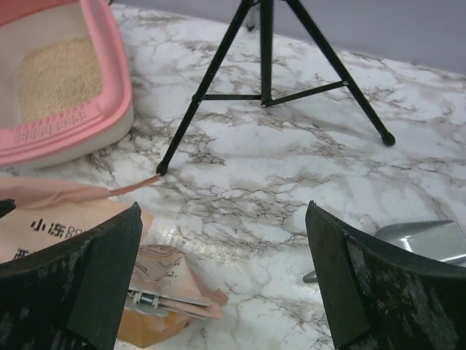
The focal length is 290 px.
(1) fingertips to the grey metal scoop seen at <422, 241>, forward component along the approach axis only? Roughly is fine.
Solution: 11 centimeters
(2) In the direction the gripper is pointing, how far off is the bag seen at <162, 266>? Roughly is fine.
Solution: 6 centimeters
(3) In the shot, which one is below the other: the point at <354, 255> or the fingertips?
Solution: The point at <354, 255>
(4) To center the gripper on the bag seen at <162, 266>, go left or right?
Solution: Left
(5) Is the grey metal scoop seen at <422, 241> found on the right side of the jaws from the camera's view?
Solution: Yes
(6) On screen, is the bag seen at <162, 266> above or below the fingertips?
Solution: Below
